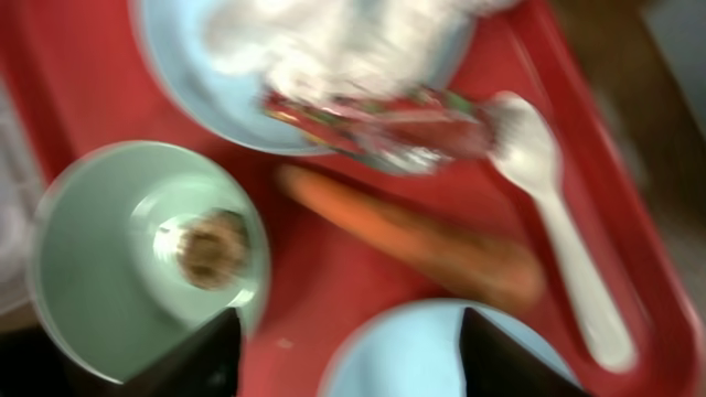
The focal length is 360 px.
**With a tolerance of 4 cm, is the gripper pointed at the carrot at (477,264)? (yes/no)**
no

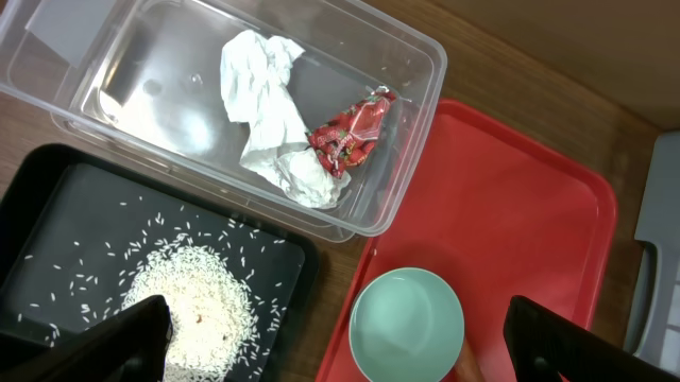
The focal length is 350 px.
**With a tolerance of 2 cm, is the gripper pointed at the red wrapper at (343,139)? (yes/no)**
no

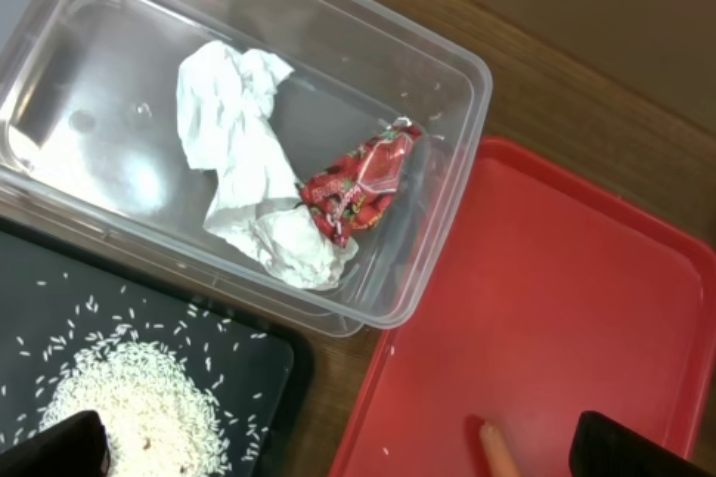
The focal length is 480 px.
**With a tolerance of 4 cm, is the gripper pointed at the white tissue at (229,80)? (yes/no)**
no

